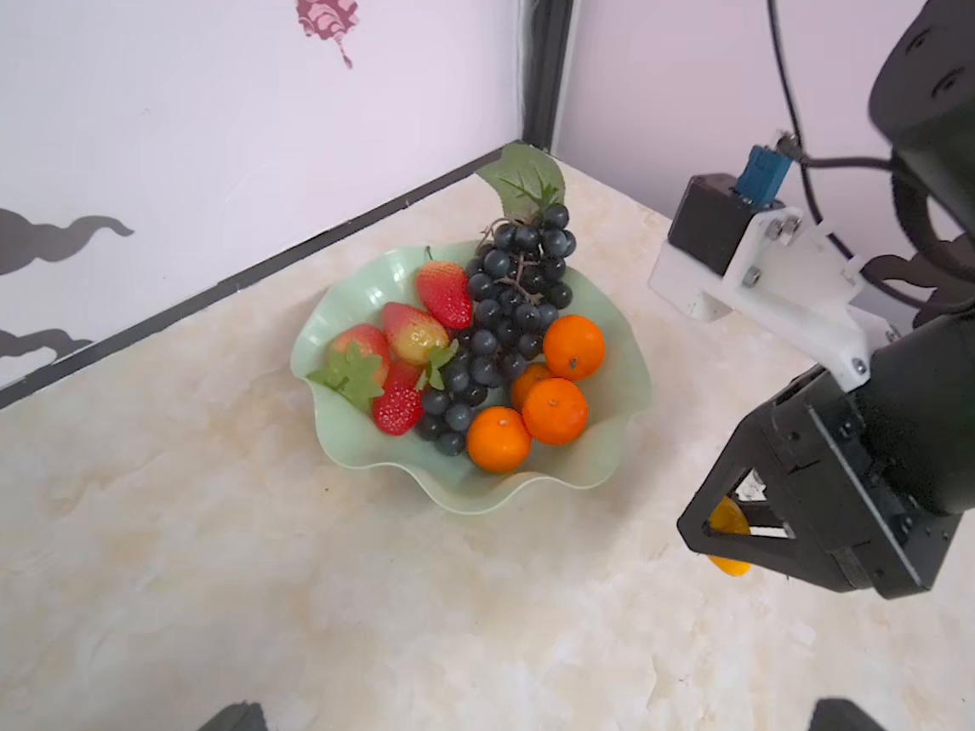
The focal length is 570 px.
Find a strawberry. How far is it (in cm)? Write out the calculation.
Location: (441, 281)
Endpoints: (437, 262), (451, 330)
Span in pixels = √((451 - 437)² + (330 - 262)²) = 69 px
True span ≈ 5.0 cm
Depth = focal length × true span / span in pixels = 570 × 5.0 / 69 = 41.3 cm
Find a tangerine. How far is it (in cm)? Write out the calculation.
Location: (498, 437)
Endpoints: (469, 452), (526, 428)
Span in pixels = √((526 - 469)² + (452 - 428)²) = 62 px
True span ≈ 4.0 cm
Depth = focal length × true span / span in pixels = 570 × 4.0 / 62 = 36.8 cm
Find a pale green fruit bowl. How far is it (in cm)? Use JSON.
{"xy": [356, 444], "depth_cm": 34.4}
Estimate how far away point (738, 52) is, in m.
0.58
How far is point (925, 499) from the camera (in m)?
0.18
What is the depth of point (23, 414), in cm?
36.9
